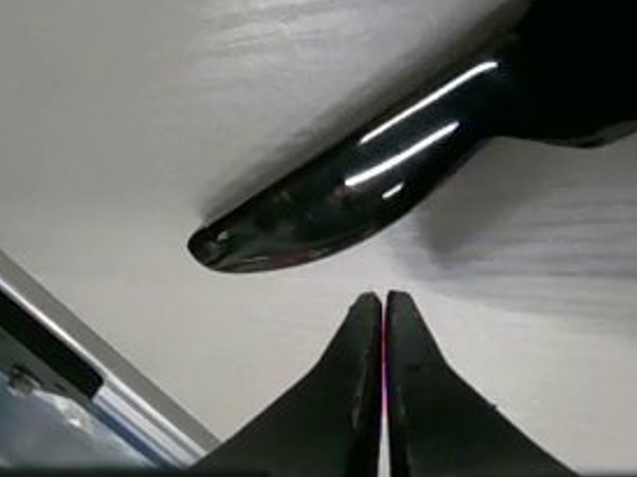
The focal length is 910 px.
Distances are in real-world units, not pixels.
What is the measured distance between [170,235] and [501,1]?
0.119 metres

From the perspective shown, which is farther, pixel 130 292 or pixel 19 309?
pixel 19 309

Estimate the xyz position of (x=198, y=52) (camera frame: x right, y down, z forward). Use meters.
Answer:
(-0.018, -0.028, 0.137)

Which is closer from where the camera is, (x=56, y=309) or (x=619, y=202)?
(x=619, y=202)

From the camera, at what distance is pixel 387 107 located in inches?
4.74

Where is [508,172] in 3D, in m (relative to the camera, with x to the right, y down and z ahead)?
(0.026, -0.009, 0.120)

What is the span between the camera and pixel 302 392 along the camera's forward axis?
0.332 feet

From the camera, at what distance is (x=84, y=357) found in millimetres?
327

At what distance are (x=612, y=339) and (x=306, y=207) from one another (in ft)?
0.172

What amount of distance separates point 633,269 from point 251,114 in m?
0.062

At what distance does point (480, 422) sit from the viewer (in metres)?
0.090

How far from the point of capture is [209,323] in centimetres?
23.3

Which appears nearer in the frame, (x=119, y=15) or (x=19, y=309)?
(x=119, y=15)

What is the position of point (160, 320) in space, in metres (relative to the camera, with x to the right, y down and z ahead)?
(-0.043, 0.022, 0.253)

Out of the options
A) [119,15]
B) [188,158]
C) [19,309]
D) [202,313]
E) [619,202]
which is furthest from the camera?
[19,309]

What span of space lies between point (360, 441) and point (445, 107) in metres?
0.043

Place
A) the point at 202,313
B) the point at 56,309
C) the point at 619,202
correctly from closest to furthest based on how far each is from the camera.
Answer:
the point at 619,202
the point at 202,313
the point at 56,309

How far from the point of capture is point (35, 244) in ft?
0.848

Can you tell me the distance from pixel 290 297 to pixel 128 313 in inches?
3.48

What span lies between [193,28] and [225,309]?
0.099 metres

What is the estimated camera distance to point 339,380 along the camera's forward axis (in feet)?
0.341

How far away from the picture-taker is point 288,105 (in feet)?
0.444

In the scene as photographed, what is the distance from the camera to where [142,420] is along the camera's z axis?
0.354 m
